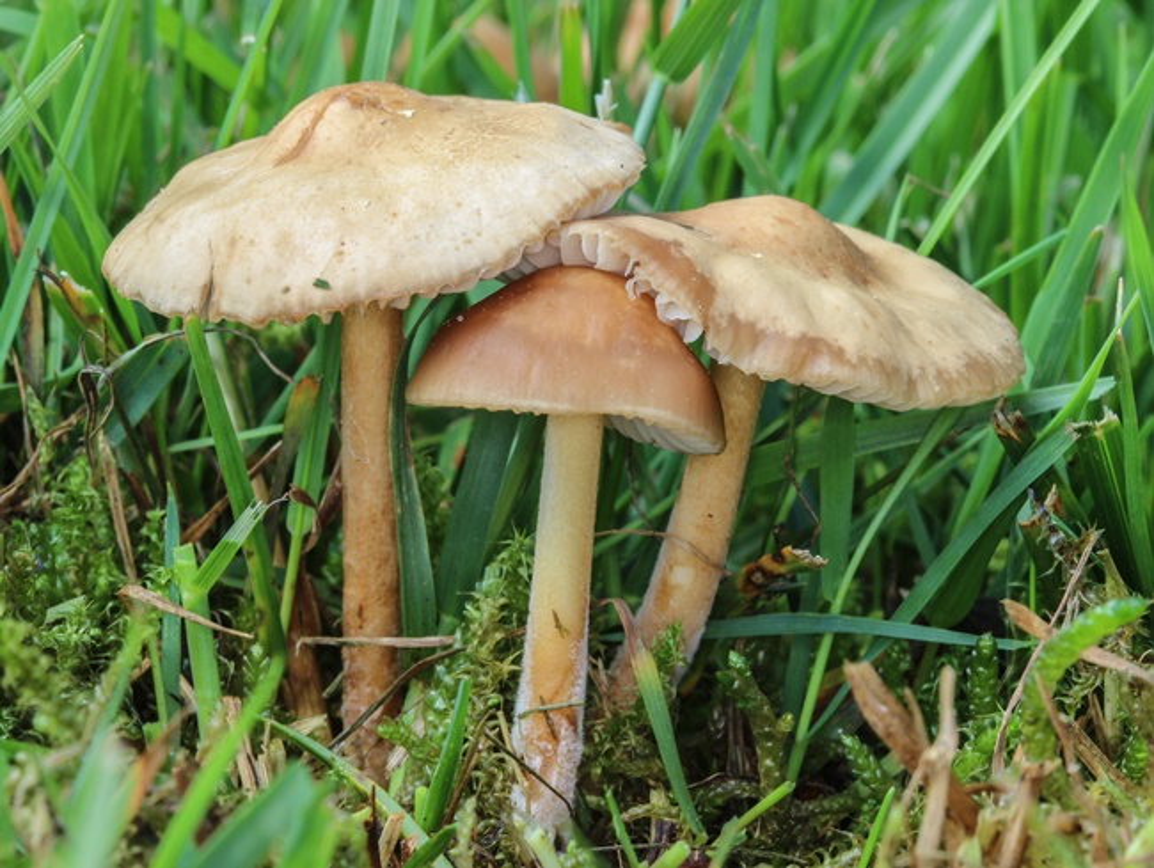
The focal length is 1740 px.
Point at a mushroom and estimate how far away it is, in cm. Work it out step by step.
Location: (364, 258)
Endpoints: (359, 764), (418, 93)
Size in the image = √((418 − 359)² + (764 − 93)²) = 674 px
True size ≈ 5.5 cm
Distance from the camera = focal length × true size ÷ size in the image = 1740 × 5.5 ÷ 674 = 14.2 cm
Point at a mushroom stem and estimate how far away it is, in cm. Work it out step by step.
Location: (370, 520)
Endpoints: (370, 304), (370, 776)
Size in the image = 776 − 304 = 472 px
True size ≈ 4.3 cm
Distance from the camera = focal length × true size ÷ size in the image = 1740 × 4.3 ÷ 472 = 15.9 cm
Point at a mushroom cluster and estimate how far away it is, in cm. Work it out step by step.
Location: (565, 325)
Endpoints: (125, 233), (991, 396)
Size in the image = √((991 − 125)² + (396 − 233)²) = 881 px
True size ≈ 7.3 cm
Distance from the camera = focal length × true size ÷ size in the image = 1740 × 7.3 ÷ 881 = 14.4 cm
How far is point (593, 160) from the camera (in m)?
0.144
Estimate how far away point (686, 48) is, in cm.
17.5
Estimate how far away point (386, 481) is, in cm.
15.9
